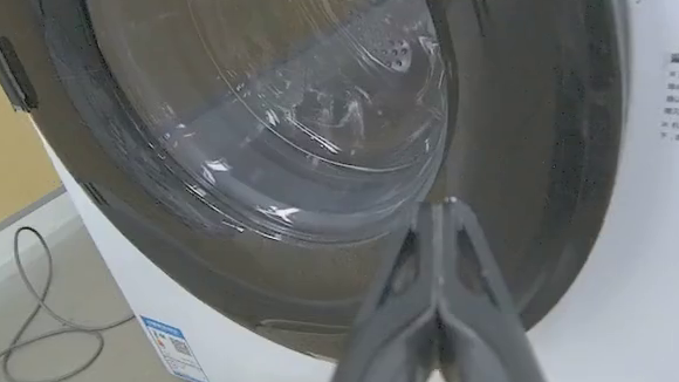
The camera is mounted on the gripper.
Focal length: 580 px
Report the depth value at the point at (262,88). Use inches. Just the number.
18.5

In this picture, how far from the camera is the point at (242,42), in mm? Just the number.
453

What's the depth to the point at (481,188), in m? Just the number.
0.304

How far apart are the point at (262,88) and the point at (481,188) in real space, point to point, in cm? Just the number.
23.0

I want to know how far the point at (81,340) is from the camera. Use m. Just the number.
0.946

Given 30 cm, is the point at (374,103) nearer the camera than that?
No.

